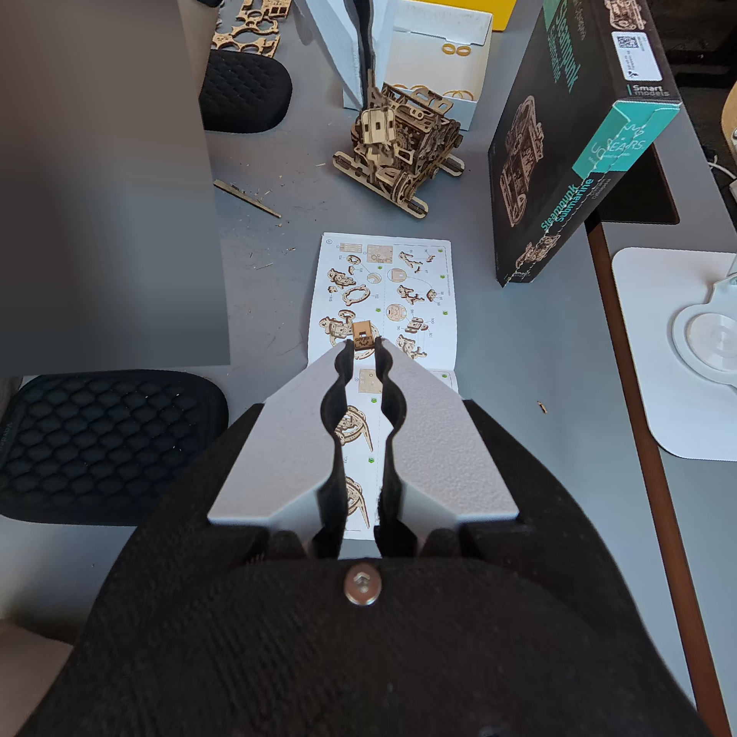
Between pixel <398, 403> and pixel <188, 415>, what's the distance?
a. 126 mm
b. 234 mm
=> b
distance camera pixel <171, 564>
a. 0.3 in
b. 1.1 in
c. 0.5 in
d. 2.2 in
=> d
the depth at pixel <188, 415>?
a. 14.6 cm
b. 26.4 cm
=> b
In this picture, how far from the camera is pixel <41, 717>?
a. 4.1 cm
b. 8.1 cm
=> a
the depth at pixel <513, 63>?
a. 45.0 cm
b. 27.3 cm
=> a
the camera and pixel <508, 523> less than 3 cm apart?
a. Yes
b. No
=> b
